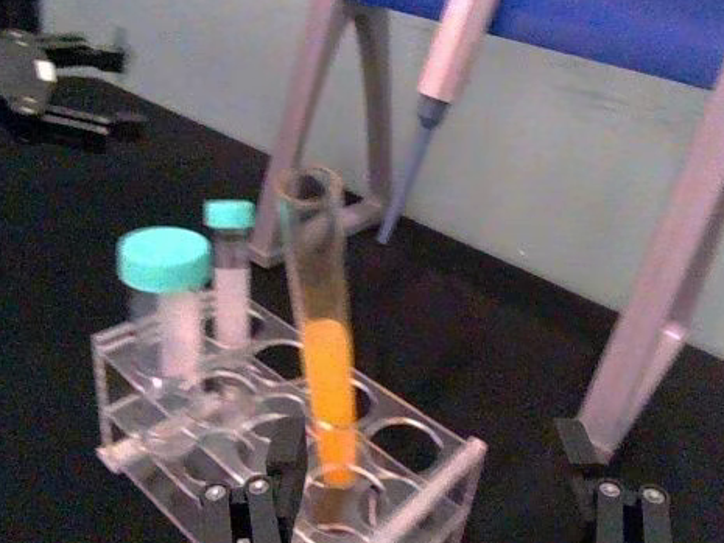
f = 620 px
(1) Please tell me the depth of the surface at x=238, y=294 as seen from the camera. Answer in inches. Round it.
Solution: Around 12 inches
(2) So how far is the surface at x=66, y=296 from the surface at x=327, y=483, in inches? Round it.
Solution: Around 11 inches
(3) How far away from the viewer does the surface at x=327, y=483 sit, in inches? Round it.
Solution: Around 10 inches
